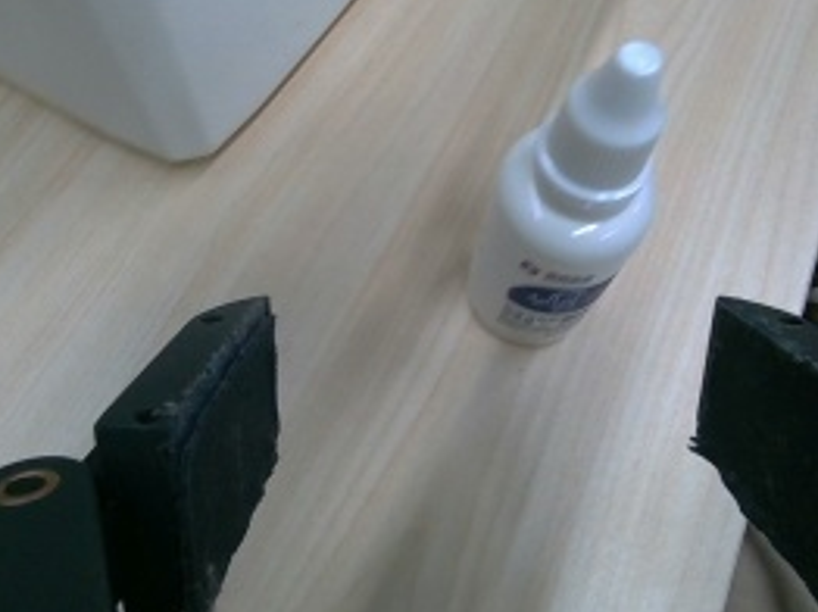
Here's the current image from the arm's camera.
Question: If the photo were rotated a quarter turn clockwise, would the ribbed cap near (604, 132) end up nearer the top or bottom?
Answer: Bottom

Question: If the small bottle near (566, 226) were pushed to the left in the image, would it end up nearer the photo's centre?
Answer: Yes

